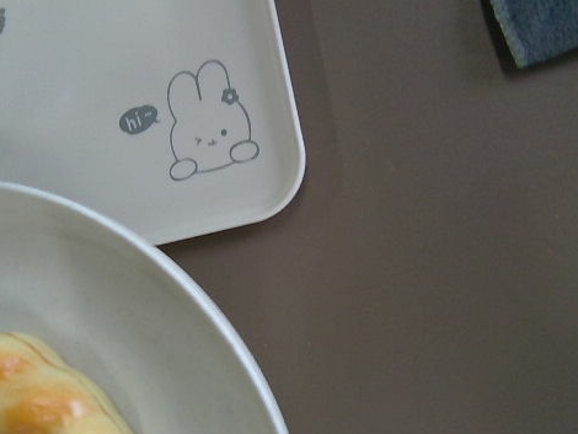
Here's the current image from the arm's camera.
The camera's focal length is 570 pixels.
Question: At what distance from the camera does the point at column 376, row 290 appear in cm? Roughly is fine. Spell it out.
Answer: Thirty-one centimetres

Question: Estimate how far from the lens the point at column 482, row 153 is. Give it in cm. Roughly is fine. Spell it out.
Answer: Thirty centimetres

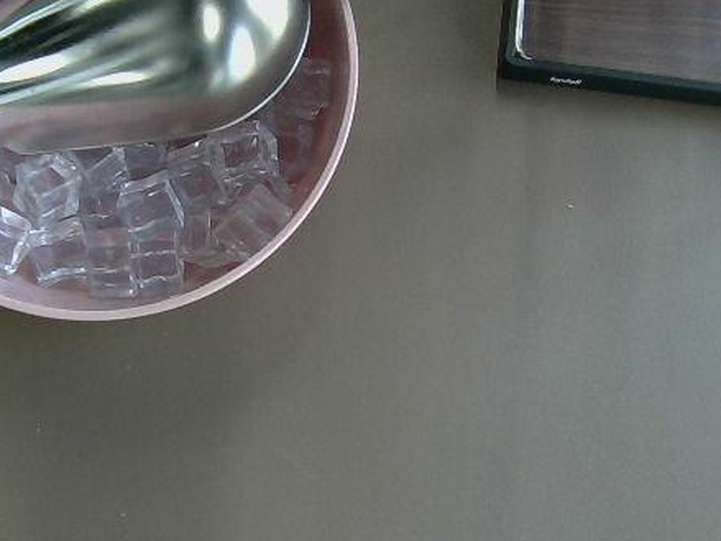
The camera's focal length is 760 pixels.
Question: At what distance from the camera does the point at column 654, row 50 appear in cm? Roughly is fine. Spell it out.
Answer: Forty-two centimetres

Question: Estimate how far from the lens the point at column 390, row 74 is. Give it in cm. Roughly is fine. Spell it out.
Answer: Forty centimetres

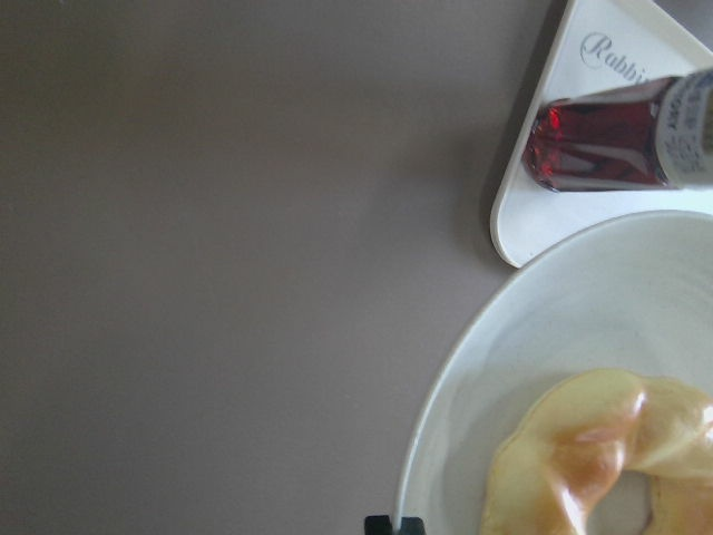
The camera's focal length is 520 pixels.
Question: At what distance from the camera does the point at column 555, row 135 appear in cm? Roughly is fine. Spell it out.
Answer: Thirty-four centimetres

Question: Estimate how far from the lens the point at column 413, row 236 is. Give it in cm. Roughly is fine. Spell it out.
Answer: Thirty-three centimetres

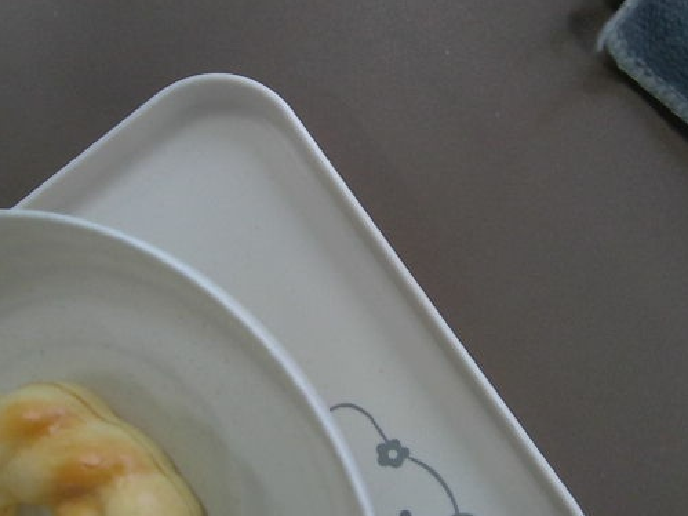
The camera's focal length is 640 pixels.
Question: At what distance from the camera does the point at column 457, row 487 appear in cm? Roughly is fine. Spell it out.
Answer: Twenty-one centimetres

Question: Estimate how far from the lens the point at column 105, row 446 is. Give it in cm. Roughly is fine. Spell it out.
Answer: Eighteen centimetres

